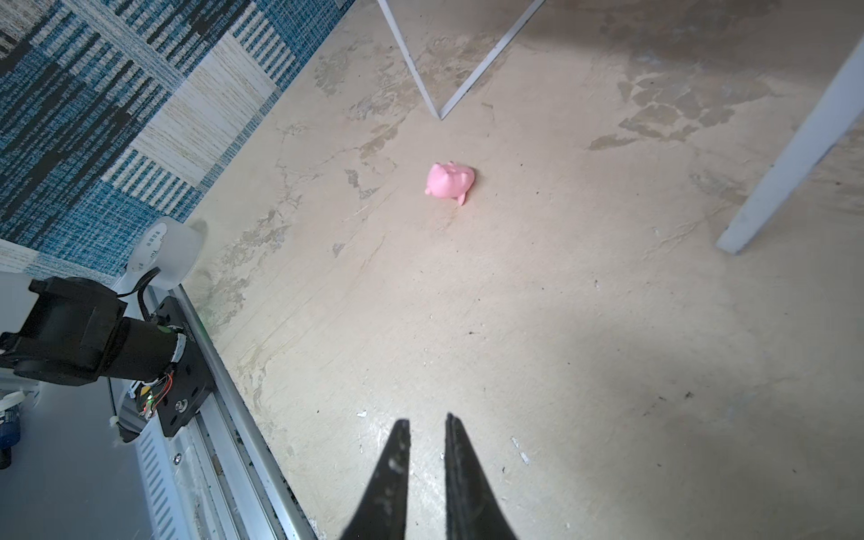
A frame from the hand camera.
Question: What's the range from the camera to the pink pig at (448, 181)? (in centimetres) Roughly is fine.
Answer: About 27 centimetres

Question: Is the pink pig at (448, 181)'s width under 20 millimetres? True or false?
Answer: False

